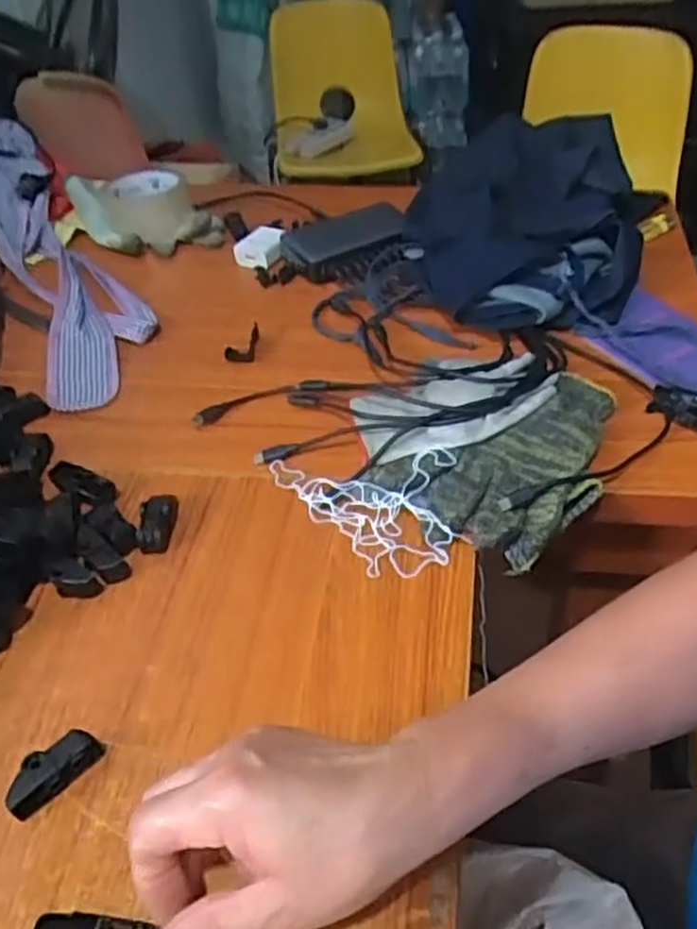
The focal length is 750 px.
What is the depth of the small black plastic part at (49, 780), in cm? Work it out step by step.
Opposite edges: (6, 807), (92, 734)
True span ~ 5.6 cm
Span in pixels = sqrt((92 - 6)**2 + (807 - 734)**2) = 113 px
Distance = focal length * true span / span in pixels = 750 * 5.6 / 113 = 37.2 cm
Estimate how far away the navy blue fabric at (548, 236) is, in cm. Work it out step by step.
Opposite edges: (410, 204), (663, 204)
True span ~ 24.8 cm
Span in pixels = 663 - 410 = 253 px
Distance = focal length * true span / span in pixels = 750 * 24.8 / 253 = 73.5 cm
